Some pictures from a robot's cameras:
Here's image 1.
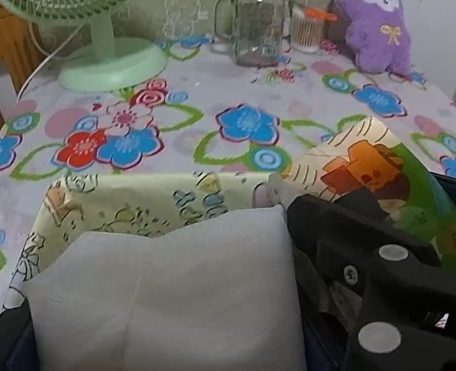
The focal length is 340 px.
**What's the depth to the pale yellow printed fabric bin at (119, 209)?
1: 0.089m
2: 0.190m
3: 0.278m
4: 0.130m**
2

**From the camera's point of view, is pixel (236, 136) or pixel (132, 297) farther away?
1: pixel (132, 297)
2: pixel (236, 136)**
2

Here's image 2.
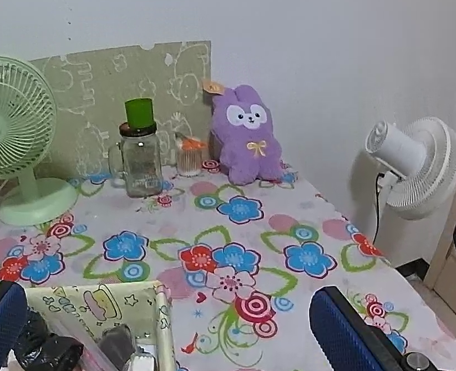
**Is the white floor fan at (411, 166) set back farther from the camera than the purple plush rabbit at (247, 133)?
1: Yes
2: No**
1

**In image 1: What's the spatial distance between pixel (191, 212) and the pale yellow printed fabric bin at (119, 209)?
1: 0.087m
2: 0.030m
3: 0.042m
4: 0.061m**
3

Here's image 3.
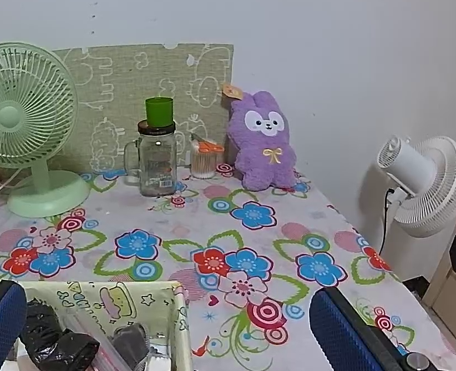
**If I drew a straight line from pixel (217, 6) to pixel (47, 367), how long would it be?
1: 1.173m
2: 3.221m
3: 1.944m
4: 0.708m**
4

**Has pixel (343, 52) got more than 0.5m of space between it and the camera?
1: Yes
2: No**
1

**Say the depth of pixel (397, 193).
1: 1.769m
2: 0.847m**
2

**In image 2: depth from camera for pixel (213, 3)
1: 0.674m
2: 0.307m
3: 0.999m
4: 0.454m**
1

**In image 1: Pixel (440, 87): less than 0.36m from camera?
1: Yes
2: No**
2

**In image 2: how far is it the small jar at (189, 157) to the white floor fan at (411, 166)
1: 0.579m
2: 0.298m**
1

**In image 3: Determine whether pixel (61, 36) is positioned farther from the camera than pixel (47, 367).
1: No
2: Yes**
2

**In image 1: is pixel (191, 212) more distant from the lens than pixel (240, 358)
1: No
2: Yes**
2

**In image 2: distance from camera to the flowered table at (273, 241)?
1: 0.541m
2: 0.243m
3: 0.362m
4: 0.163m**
1

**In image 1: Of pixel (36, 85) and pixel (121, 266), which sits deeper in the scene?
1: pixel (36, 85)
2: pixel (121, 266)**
1

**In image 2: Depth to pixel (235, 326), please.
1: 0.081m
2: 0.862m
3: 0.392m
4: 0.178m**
3

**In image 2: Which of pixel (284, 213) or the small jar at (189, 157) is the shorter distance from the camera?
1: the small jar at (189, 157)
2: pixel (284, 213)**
2

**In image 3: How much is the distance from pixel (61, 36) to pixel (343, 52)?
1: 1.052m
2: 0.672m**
2

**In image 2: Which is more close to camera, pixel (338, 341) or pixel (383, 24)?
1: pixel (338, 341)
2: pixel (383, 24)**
1

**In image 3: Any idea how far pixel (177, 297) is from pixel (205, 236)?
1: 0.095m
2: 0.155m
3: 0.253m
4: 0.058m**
3

